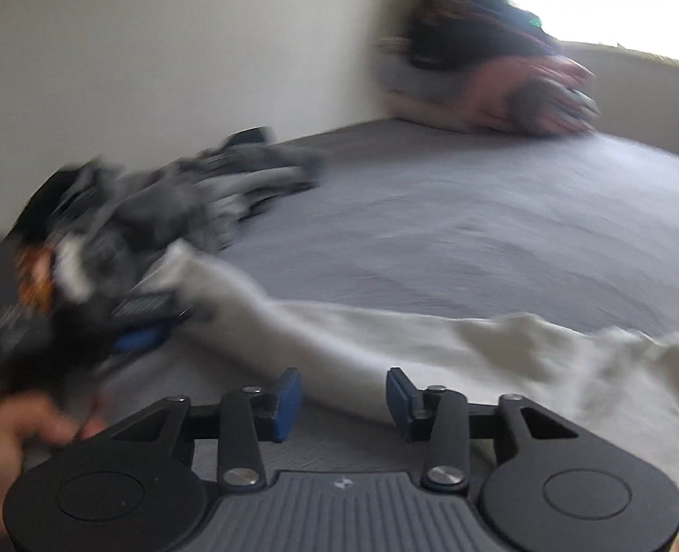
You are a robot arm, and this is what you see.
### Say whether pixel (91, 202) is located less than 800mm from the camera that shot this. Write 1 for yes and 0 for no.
1

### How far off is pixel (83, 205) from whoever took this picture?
about 360mm

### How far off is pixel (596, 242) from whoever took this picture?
about 324mm

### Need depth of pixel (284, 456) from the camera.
about 179mm

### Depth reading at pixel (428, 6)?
about 1043mm

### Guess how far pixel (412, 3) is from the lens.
about 1857mm

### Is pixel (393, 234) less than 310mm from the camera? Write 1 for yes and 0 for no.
0

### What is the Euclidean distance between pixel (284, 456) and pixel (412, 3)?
about 2693mm

